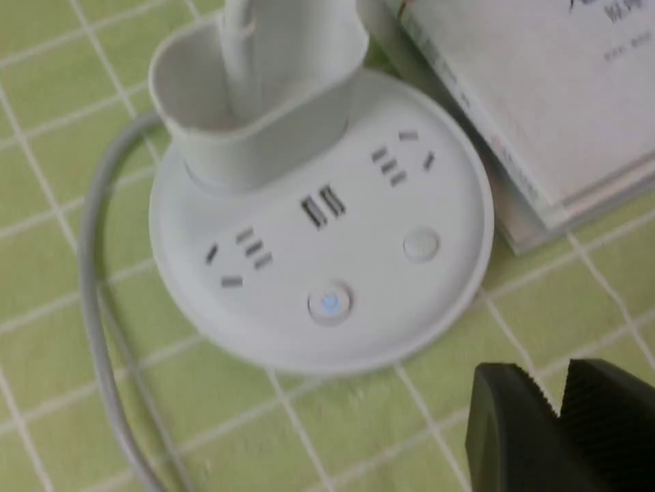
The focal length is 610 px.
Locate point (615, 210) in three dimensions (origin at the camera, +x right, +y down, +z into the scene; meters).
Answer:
(0.126, -0.015, 0.275)

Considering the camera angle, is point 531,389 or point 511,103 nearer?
point 531,389

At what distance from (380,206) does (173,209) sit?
7.9cm

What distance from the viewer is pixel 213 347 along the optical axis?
0.820 ft

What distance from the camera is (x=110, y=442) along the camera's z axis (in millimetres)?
239

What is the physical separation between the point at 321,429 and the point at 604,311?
0.129 meters

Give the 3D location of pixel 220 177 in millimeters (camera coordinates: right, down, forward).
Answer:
(-38, -24, 218)

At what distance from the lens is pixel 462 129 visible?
0.273m

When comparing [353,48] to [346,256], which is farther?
[346,256]

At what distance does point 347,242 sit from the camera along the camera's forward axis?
0.234 metres

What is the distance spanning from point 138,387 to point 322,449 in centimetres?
7.8

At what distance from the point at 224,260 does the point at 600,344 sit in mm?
159

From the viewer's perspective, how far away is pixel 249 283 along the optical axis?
0.227 m

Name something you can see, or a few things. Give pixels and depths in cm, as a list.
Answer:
- blue light (331, 303): 22.6 cm
- plain button (420, 244): 23.5 cm

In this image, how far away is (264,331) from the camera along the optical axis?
22.4 cm

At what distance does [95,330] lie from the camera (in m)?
0.244

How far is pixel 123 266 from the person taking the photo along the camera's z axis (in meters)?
0.255
